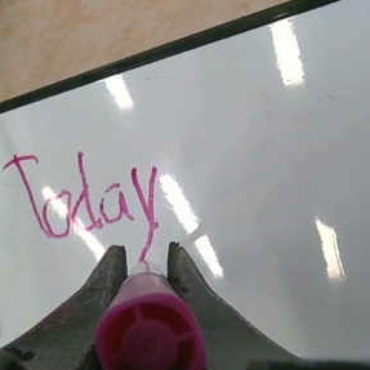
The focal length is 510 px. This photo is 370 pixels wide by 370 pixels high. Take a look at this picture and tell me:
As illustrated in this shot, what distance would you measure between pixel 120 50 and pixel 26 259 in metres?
0.31

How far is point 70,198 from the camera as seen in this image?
254 millimetres

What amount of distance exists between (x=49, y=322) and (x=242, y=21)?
14.7cm

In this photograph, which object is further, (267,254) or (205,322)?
(267,254)

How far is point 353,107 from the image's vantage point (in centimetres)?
18.6

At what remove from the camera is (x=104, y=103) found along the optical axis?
232 mm

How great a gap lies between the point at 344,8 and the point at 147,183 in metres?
0.11

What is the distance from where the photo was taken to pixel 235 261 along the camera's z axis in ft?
0.71

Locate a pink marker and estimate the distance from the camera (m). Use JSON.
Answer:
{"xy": [148, 344], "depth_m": 0.067}

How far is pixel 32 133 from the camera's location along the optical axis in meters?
0.25

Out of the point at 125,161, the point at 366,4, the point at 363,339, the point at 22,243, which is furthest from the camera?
the point at 22,243

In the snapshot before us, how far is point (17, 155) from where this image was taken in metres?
0.26

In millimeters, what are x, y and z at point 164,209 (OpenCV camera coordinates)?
(-10, 11, 229)

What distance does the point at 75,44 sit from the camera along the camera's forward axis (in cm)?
56.4

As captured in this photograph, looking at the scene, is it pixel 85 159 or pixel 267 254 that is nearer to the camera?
pixel 267 254

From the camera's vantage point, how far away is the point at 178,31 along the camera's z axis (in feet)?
1.62

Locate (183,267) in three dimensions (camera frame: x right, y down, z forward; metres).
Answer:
(0.000, 0.021, 0.129)

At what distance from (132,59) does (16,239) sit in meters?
0.12
